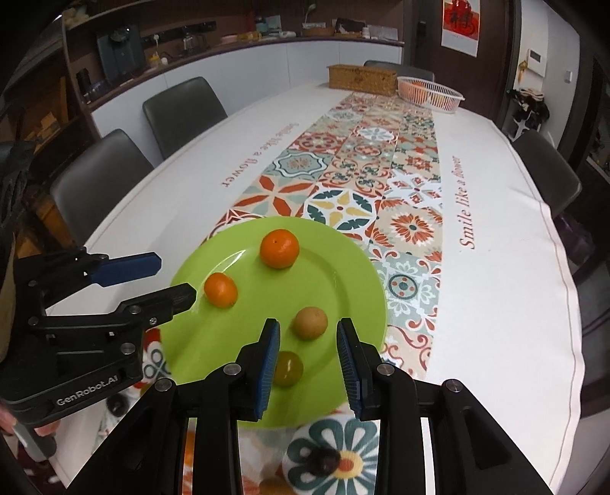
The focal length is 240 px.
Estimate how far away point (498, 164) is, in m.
0.402
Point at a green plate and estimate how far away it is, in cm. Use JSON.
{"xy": [331, 275], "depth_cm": 23.7}
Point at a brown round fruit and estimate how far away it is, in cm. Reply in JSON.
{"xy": [289, 366], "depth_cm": 16.7}
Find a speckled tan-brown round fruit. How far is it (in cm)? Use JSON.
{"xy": [310, 322], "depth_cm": 19.1}
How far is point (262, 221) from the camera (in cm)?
27.2
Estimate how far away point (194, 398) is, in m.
0.064
